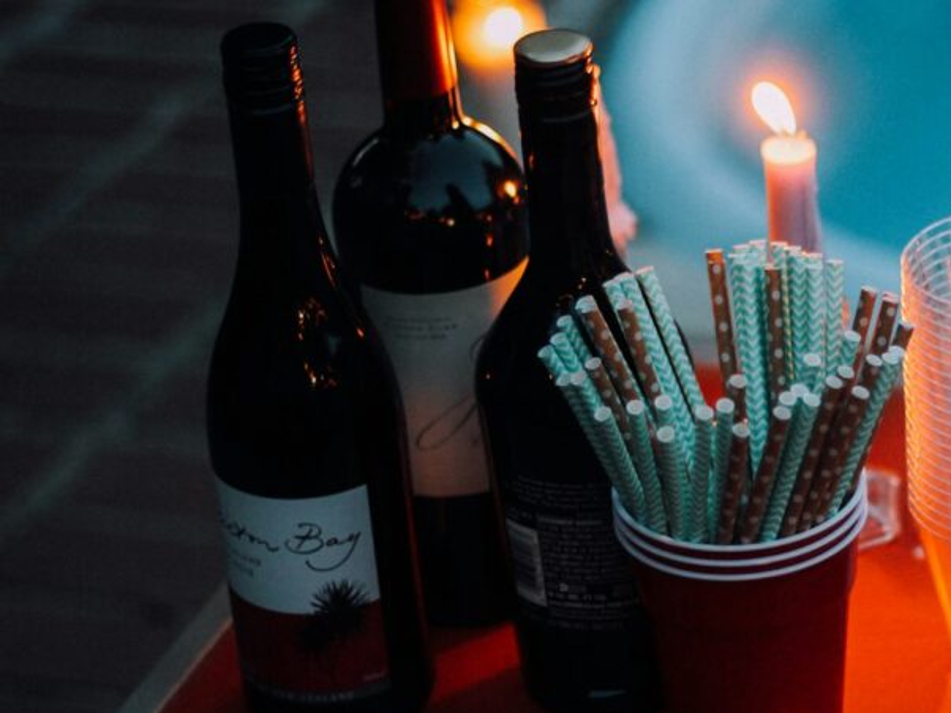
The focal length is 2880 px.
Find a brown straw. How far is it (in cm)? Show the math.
Position in the image: (812, 452)
Endpoints: (785, 535), (836, 377)
Span in pixels = √((836 - 785)² + (535 - 377)²) = 166 px
Actual span ≈ 6.7 cm
Distance = focal length × actual span / span in pixels = 2880 × 6.7 / 166 = 116.2 cm
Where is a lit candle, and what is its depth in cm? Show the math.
Position in the image: (789, 171)
Endpoints: (770, 82), (806, 250)
Span in pixels = √((806 - 770)² + (250 - 82)²) = 172 px
Actual span ≈ 8.2 cm
Distance = focal length × actual span / span in pixels = 2880 × 8.2 / 172 = 137.3 cm
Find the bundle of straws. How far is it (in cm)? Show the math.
Position in the image: (762, 381)
Endpoints: (578, 419), (901, 364)
Span in pixels = √((901 - 578)² + (419 - 364)²) = 328 px
Actual span ≈ 13.4 cm
Distance = focal length × actual span / span in pixels = 2880 × 13.4 / 328 = 117.7 cm
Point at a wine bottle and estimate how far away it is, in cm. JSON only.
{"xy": [545, 432], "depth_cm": 124.5}
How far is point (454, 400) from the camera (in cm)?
132.9
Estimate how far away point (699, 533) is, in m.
1.186
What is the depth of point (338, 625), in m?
1.273
